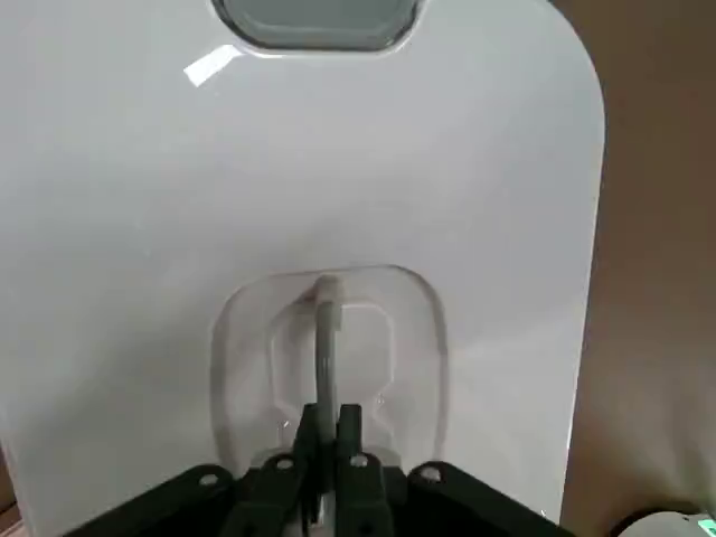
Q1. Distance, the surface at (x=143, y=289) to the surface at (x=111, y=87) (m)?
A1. Roughly 0.066 metres in a straight line.

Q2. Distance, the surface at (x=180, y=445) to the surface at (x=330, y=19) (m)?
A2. Roughly 0.162 metres in a straight line.

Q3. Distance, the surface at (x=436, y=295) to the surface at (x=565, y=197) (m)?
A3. Roughly 0.063 metres in a straight line.

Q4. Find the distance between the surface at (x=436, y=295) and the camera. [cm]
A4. Close to 17.0 centimetres.

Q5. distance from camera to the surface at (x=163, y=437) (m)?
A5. The depth is 0.161 metres.

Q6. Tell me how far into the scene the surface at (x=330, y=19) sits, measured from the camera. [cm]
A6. Roughly 14.2 centimetres from the viewpoint.

